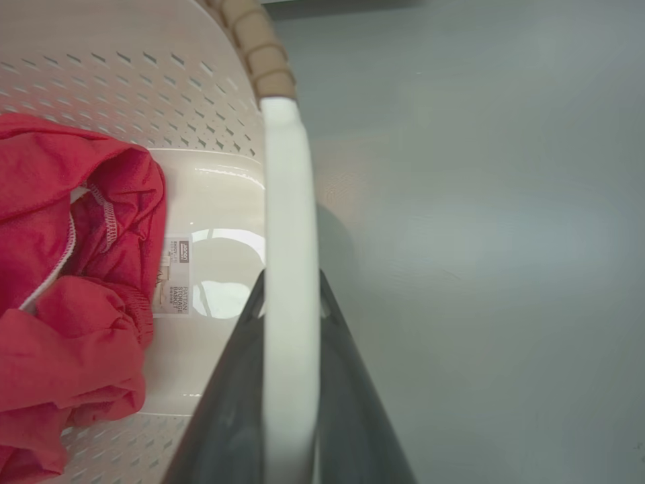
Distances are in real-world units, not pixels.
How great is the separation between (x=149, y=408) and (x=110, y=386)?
0.114ft

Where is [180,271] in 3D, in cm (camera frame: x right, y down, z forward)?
(-8.5, 1.8, 19.3)

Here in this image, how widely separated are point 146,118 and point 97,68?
1.29 inches

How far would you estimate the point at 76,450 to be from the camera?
6.00 inches

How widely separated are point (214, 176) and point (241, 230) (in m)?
0.034

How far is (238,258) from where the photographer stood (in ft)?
0.638

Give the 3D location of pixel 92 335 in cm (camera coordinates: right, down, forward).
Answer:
(-10.9, 4.4, 14.8)

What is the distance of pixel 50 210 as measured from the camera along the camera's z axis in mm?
154

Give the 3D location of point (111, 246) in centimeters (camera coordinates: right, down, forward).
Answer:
(-11.8, 0.2, 17.8)

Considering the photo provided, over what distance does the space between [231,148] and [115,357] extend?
0.121 m

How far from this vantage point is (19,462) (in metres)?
0.133

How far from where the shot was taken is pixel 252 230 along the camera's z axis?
195 mm

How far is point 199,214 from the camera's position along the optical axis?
0.632ft

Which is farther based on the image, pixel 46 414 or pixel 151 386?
pixel 151 386

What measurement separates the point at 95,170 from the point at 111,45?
0.079 metres

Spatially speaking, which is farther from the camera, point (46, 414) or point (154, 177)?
point (154, 177)

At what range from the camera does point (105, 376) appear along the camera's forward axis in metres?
0.145

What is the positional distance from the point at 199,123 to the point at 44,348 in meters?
0.120

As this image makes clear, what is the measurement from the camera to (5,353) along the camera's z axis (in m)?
0.118

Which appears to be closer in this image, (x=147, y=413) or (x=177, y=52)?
(x=177, y=52)

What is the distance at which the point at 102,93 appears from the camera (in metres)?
0.140
